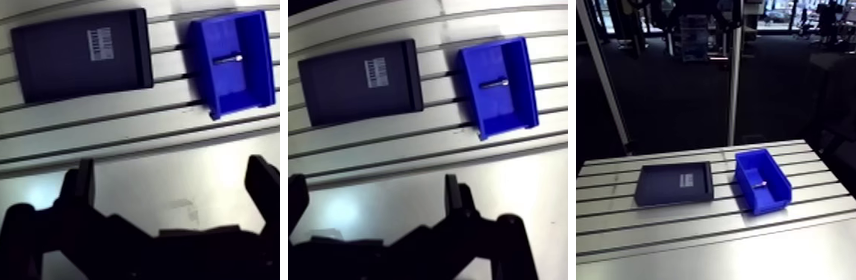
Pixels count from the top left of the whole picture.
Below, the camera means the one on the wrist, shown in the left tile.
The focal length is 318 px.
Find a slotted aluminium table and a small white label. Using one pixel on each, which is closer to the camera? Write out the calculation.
Slotted aluminium table: pixel (180, 168), depth ≈ 57.0 cm
Small white label: pixel (100, 39), depth ≈ 48.2 cm
Comparison: 48.2 < 57.0
Closer: small white label
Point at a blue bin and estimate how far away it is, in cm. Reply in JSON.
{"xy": [239, 86], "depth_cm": 51.6}
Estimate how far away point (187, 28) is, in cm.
48.1
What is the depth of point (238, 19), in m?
0.470
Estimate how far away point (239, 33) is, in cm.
48.0
